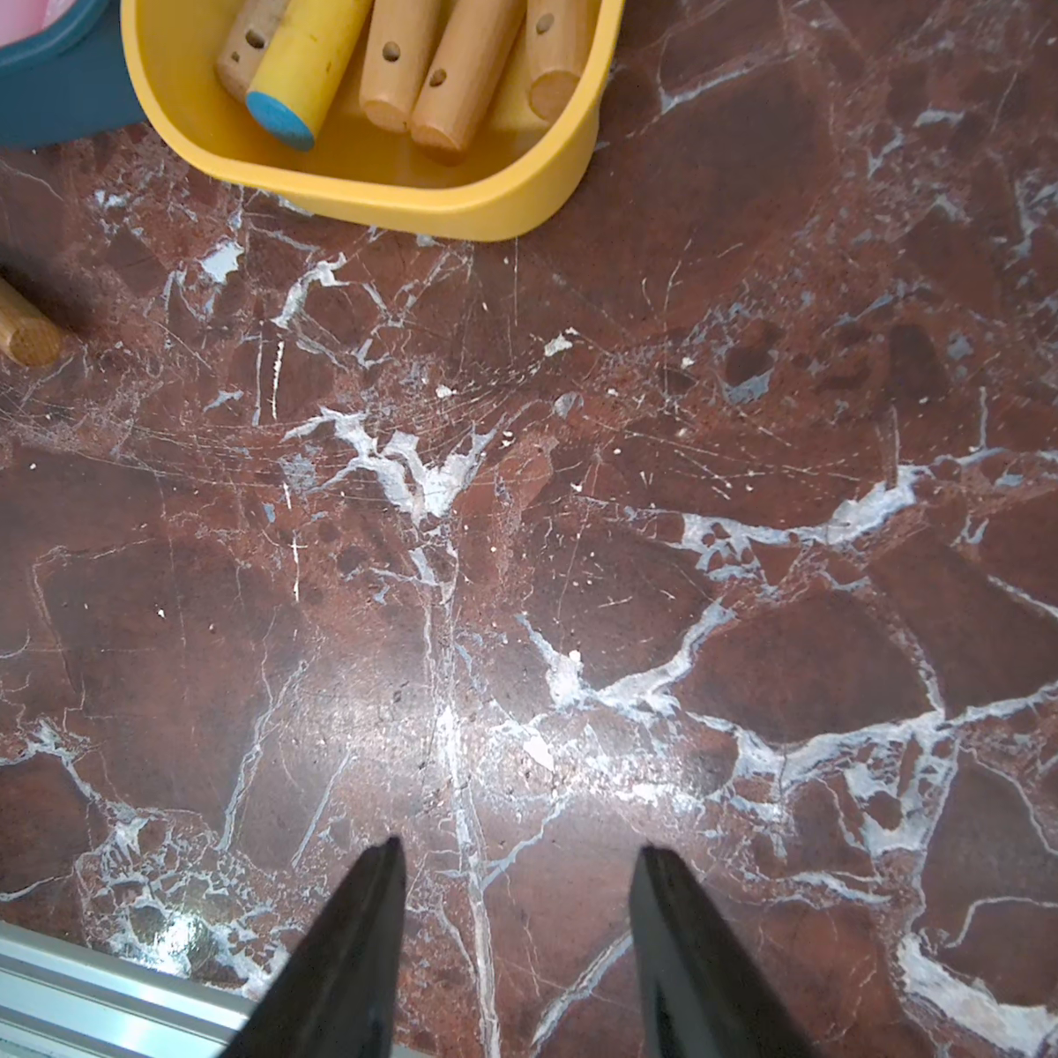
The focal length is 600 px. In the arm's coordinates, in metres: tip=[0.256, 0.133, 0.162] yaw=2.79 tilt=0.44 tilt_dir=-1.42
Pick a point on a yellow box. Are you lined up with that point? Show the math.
Yellow box: pixel (167, 49)
Where the gripper would land: (603, 631)
Error right in the image ≈ -0.148 m
Error up in the image ≈ 0.196 m
Image right, in the arm's axes = (cos(yaw), sin(yaw)) = (cos(2.79), sin(2.79)) = (-0.939, 0.344)
Image up, in the arm's axes = (-sin(yaw), cos(yaw)) = (-0.344, -0.939)
Move = error right * image right + error up * image up = -0.148 * (-0.939, 0.344) + 0.196 * (-0.344, -0.939) = (0.072, -0.235) m
Goal = tip + move = (0.256, 0.133) + (0.072, -0.235) = (0.328, -0.102) m
Distance to move = sqrt(0.072^2 + (-0.235)^2) = 0.246 m
Lined up (within 0.02 m)? 0.246 >= 0.02, so no
